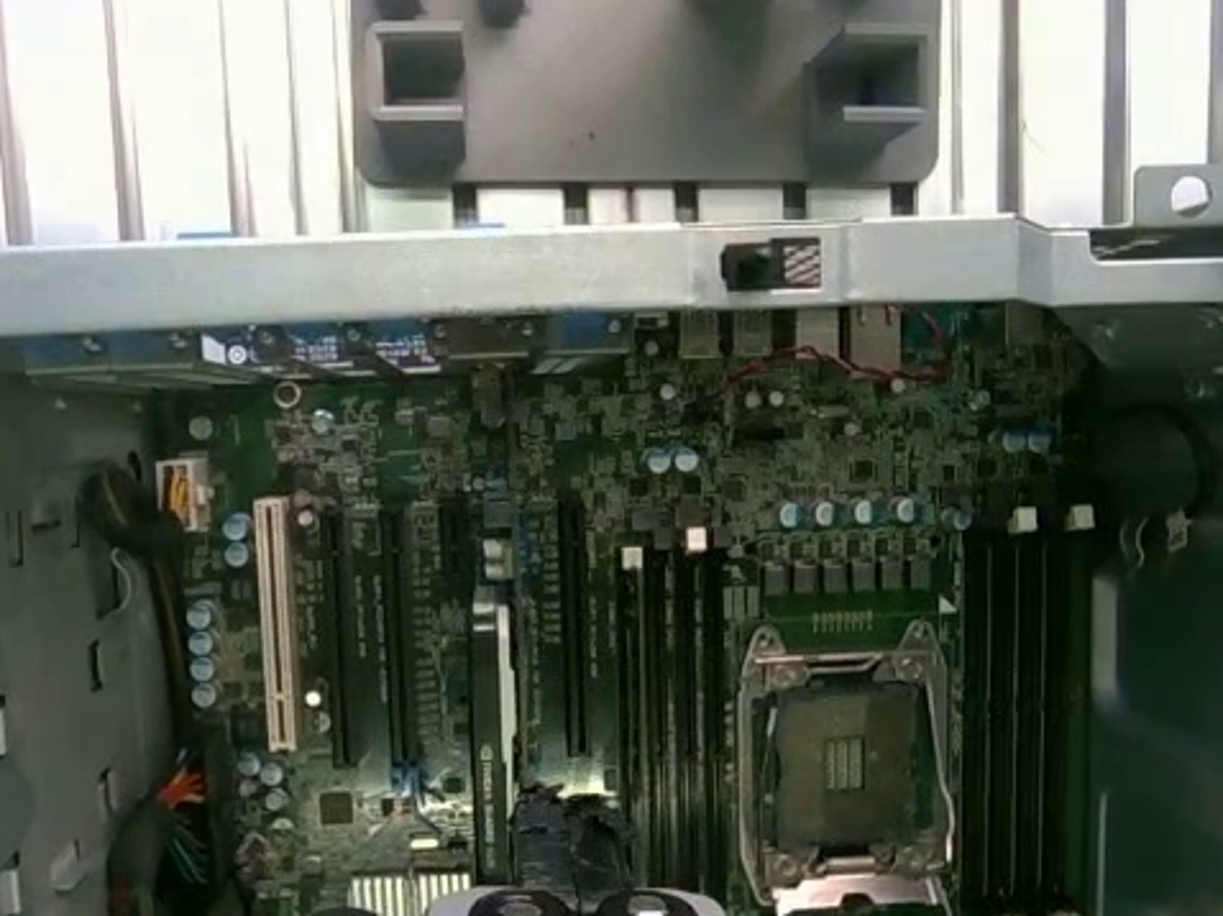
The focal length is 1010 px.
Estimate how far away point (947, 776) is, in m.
0.37
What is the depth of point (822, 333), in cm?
32.4
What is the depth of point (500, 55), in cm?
35.4
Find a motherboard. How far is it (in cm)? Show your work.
Location: (582, 607)
Edge pixels: (187, 633), (1082, 650)
Apparent span = √((1082 − 187)² + (650 − 633)²) = 895 px
True span ≈ 32.2 cm
Distance = focal length × true span / apparent span = 1010 × 32.2 / 895 = 36.3 cm
